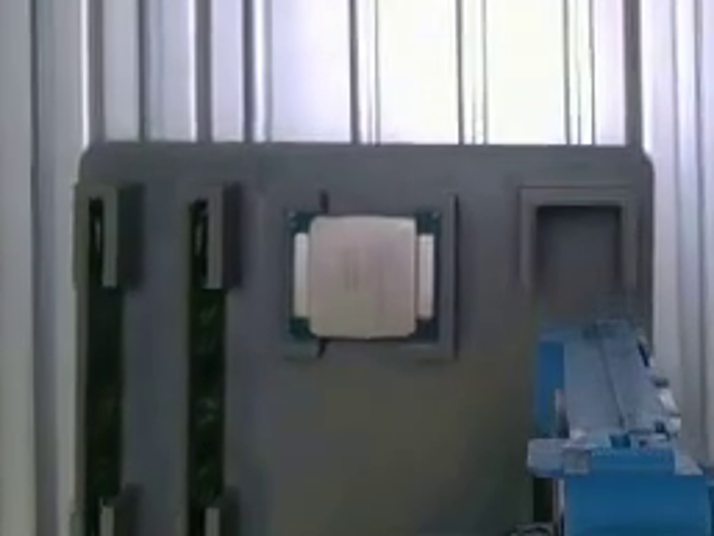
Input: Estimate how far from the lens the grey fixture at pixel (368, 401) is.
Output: 402 millimetres
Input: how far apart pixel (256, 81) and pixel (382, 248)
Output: 80 millimetres
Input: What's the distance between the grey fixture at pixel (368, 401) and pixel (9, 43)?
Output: 186 millimetres
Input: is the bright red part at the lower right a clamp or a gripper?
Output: That part is blue, not red, and it looks like part of a gripper, though I can't be sure.
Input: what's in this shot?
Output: A dark grey board with a CPU-like chip in a recess, two green stick-like modules in slots on the left, and a blue gripper-like part at the lower right, in front of a pale ribbed background.
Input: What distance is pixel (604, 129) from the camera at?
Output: 387 millimetres
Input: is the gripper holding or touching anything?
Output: can't tell from this view
